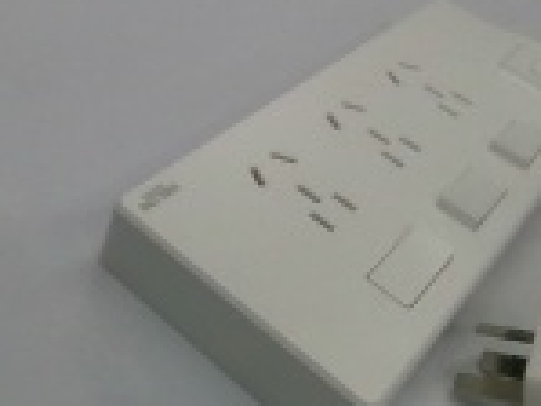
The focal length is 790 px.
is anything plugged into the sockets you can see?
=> no, they're all empty.
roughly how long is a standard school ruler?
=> a standard school ruler is about 30 centimetres long.
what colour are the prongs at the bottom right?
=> they're a metallic grey.
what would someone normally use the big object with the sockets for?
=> it's used to plug in several electrical devices at once.
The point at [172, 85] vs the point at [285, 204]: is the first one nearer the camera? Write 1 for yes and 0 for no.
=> 0
